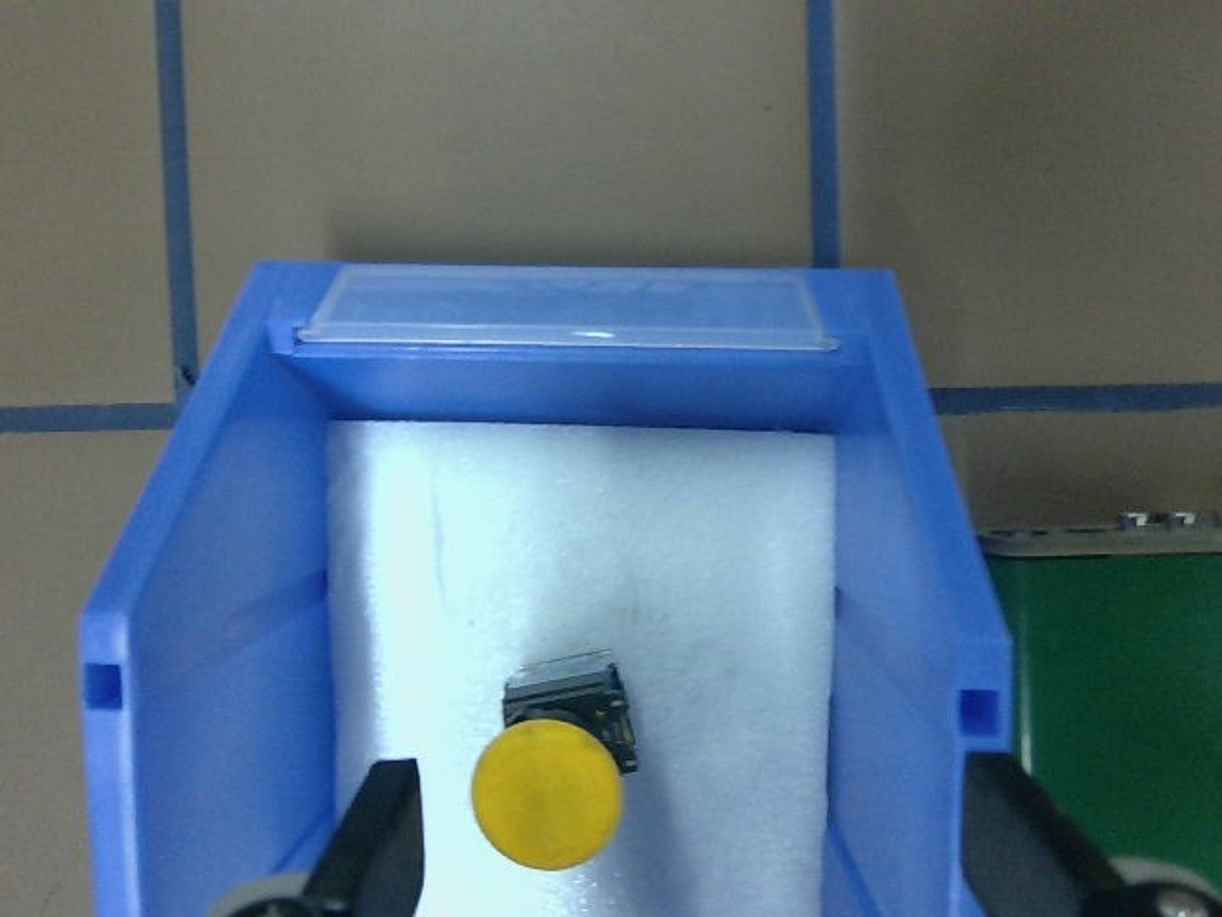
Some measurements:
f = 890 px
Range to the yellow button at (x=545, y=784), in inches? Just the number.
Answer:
8.6
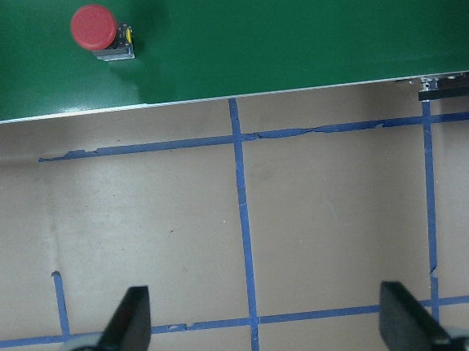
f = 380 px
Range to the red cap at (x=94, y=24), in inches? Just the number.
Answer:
13.2
